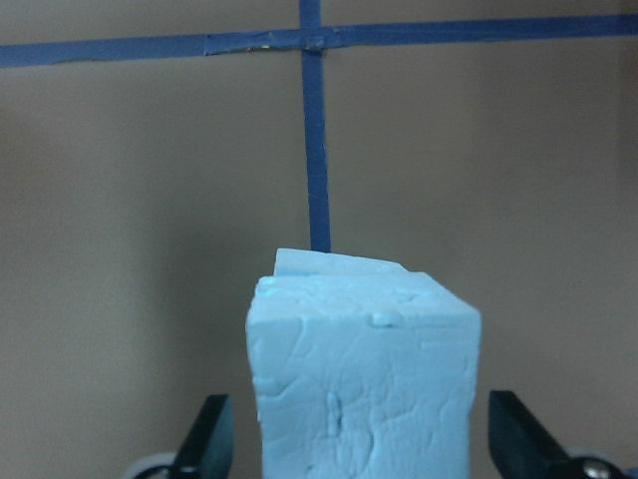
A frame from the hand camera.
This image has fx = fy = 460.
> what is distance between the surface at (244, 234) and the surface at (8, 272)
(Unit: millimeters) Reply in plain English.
In the real scene, the surface at (244, 234) and the surface at (8, 272) are separated by 118 millimeters, point to point.
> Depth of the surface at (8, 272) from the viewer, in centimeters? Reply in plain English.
From where the picture was taken, the surface at (8, 272) is about 22.7 centimeters away.
